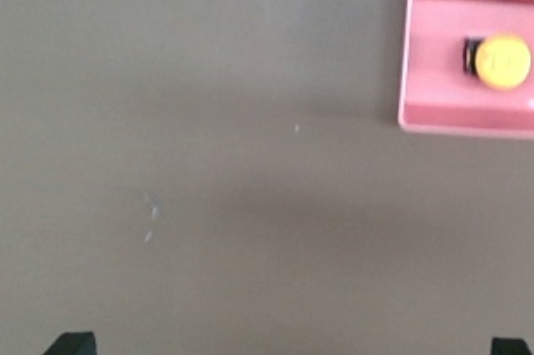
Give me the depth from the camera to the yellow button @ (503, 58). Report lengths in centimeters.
48.8 cm.

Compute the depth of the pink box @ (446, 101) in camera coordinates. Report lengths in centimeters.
56.6 cm.

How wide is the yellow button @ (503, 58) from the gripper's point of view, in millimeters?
41 mm.

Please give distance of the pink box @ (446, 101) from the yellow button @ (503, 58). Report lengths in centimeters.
8.9 cm.

